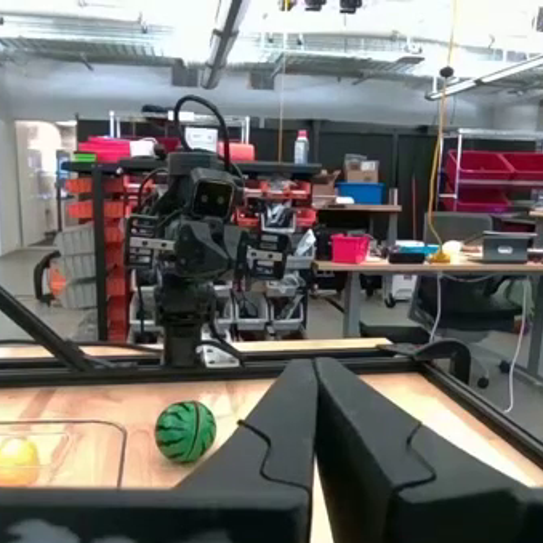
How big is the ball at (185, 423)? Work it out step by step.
Real size: about 5.9 cm
Edge pixels: (185, 402), (185, 462)
Size in the image = 462 - 402 = 60 px
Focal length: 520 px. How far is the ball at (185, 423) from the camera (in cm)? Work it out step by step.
Distance = focal length * real size / size in the image = 520 * 5.9 / 60 = 51.1 cm
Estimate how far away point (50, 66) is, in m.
5.119
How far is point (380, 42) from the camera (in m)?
4.959
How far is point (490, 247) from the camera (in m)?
2.872
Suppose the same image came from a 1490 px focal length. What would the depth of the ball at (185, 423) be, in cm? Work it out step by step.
Distance = focal length * real size / size in the image = 1490 * 5.9 / 60 = 146.5 cm
